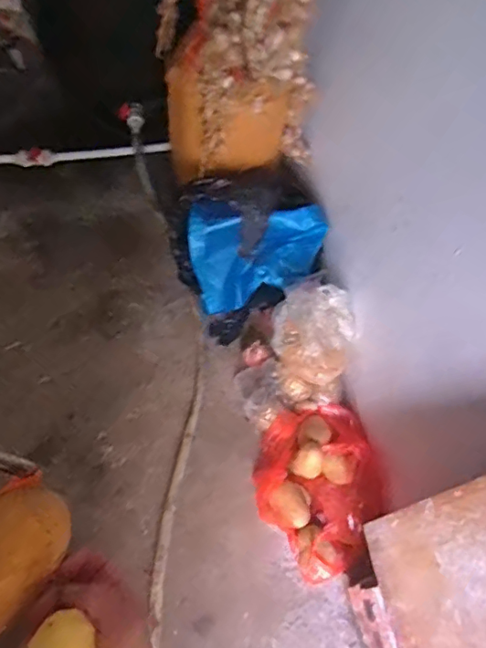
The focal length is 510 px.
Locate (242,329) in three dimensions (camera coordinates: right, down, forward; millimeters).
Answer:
(-1, 13, 1372)

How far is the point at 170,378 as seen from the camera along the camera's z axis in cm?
132.4

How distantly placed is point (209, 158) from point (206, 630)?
3.528 feet

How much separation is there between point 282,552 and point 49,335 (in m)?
0.811

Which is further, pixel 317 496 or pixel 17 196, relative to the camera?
pixel 17 196

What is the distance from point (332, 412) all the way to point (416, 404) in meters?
0.249

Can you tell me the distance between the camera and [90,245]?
1.527 m

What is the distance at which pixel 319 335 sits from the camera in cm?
121.6

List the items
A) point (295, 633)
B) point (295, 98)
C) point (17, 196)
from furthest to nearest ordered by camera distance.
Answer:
point (17, 196) > point (295, 98) > point (295, 633)

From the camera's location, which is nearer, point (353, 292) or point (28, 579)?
point (28, 579)

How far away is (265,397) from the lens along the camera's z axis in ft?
4.213

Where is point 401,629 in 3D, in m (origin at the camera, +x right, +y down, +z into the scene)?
(0.292, 0.564, 0.944)

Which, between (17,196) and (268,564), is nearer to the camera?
(268,564)

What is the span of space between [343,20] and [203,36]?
0.651m

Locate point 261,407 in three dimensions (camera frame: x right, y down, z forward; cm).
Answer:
(4.6, 20.7, 126.6)

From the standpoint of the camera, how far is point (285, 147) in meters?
1.386

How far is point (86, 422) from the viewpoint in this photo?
125.7 cm

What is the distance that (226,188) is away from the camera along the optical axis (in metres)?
1.257

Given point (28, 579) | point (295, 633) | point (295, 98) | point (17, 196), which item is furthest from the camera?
point (17, 196)

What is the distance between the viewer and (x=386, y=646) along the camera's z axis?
0.969 metres

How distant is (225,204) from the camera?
50.02 inches

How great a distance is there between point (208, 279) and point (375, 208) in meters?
0.474

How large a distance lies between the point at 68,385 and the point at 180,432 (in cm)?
31.8
